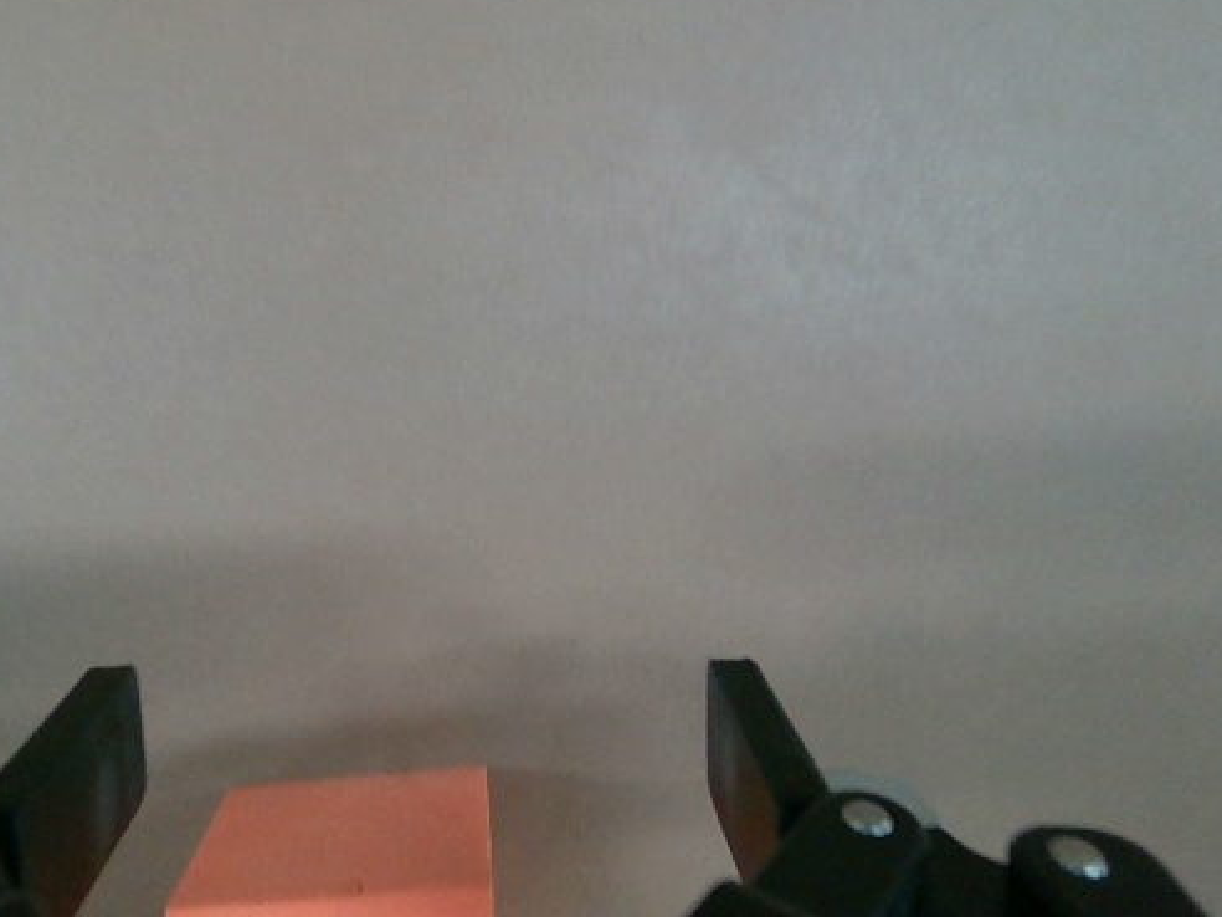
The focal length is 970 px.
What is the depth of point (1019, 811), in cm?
23.8
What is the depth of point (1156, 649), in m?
0.242
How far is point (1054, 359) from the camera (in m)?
0.248
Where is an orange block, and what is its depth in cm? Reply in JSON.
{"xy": [341, 841], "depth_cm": 19.5}
